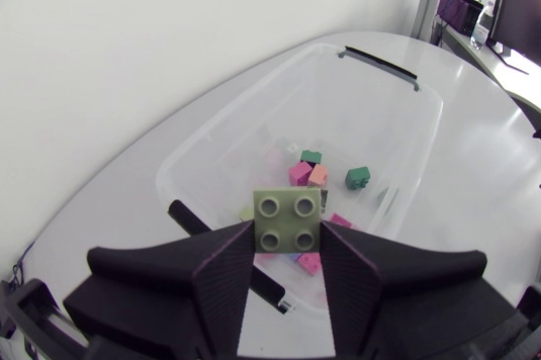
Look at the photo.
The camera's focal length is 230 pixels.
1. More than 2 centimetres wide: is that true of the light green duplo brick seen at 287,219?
Yep.
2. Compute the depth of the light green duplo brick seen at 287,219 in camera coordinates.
10.7 centimetres.
